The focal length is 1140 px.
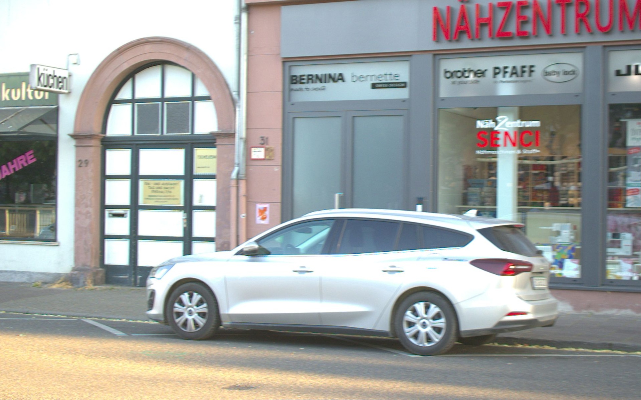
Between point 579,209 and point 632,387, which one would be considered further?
point 579,209

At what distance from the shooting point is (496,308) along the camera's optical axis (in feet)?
36.6

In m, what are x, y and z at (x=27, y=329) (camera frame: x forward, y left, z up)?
(13.49, 3.43, -1.57)

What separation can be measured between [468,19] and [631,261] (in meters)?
4.00

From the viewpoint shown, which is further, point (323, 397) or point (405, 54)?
point (405, 54)

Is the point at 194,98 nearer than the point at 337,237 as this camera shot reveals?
No

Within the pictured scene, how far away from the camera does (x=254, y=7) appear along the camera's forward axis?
17387 millimetres

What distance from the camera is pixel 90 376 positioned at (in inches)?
383

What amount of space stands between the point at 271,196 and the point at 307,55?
218 centimetres

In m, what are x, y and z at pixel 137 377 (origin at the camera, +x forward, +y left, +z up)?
(9.63, 1.52, -1.52)

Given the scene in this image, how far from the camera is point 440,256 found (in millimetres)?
11464

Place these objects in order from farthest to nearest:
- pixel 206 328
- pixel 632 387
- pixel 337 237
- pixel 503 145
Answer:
pixel 503 145 → pixel 337 237 → pixel 206 328 → pixel 632 387

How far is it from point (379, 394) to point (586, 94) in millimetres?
7659

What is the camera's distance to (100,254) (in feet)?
61.3

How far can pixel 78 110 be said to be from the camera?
62.2 feet

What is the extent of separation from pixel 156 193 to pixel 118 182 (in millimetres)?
788

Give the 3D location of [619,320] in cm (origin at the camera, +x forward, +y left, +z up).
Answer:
(1454, -383, -157)

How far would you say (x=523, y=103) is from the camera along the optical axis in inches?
614

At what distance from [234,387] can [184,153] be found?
9.47 m

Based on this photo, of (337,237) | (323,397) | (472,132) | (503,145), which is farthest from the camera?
(472,132)

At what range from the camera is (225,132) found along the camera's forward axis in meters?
17.7

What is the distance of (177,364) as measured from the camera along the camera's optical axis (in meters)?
10.5

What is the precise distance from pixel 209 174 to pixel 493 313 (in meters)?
7.84
